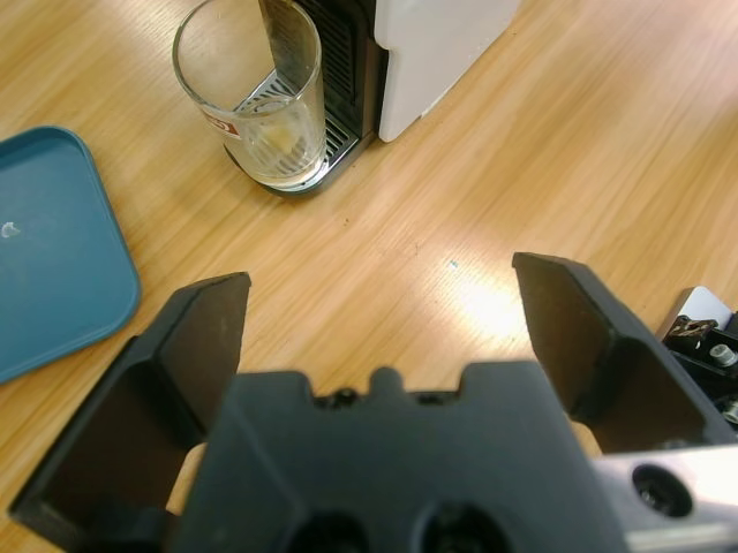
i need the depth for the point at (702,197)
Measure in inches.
The camera is 12.1 inches from the point at (702,197).
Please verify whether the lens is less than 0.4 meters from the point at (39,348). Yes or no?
Yes.
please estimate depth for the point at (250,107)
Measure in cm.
I'd say 24.8 centimeters.
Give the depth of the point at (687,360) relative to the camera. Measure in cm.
25.6 centimeters.
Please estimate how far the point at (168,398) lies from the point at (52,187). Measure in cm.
About 28.5 centimeters, straight-line.
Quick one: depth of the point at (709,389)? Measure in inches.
I'd estimate 9.8 inches.
